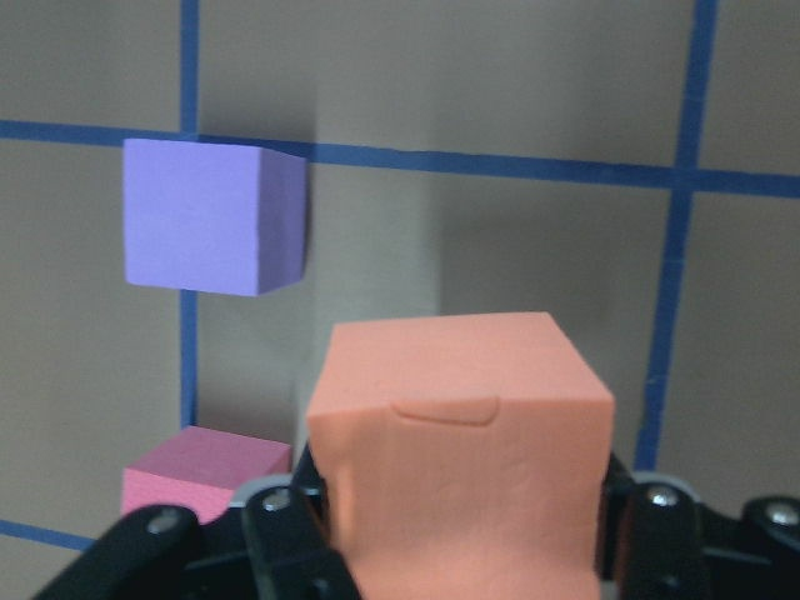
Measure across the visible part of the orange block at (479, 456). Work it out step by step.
Physical size ≈ 6.0 cm
Edge pixels: (314, 456), (608, 456)
Size in the image = 608 - 314 = 294 px
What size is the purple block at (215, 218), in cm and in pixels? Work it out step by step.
Physical size ≈ 8.1 cm
Edge pixels: (124, 213), (303, 223)
Size in the image = sqrt((303 - 124)^2 + (223 - 213)^2) = 179 px
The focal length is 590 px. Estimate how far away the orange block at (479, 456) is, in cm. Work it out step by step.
Distance = focal length * physical size / size in the image = 590 * 6.0 / 294 = 12.0 cm
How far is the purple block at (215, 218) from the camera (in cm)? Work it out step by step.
Distance = focal length * physical size / size in the image = 590 * 8.1 / 179 = 26.7 cm
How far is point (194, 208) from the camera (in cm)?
24.4
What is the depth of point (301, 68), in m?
0.29
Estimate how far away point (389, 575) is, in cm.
12.5
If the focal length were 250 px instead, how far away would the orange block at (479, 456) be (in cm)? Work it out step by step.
Distance = focal length * physical size / size in the image = 250 * 6.0 / 294 = 5.1 cm
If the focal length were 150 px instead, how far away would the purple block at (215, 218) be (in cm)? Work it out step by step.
Distance = focal length * physical size / size in the image = 150 * 8.1 / 179 = 6.8 cm
